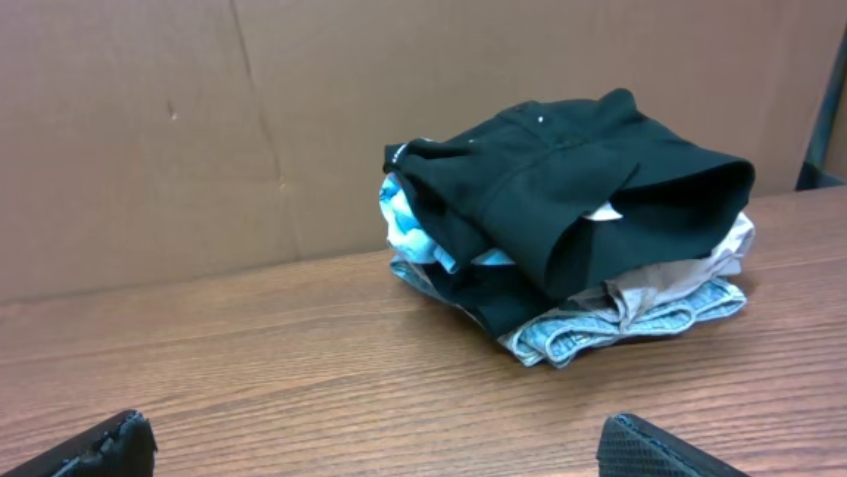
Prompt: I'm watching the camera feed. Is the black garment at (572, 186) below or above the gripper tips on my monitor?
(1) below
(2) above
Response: 2

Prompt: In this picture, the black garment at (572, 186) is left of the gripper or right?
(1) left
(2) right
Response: 2

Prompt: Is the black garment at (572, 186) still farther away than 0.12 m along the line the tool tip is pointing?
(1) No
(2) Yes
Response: 2

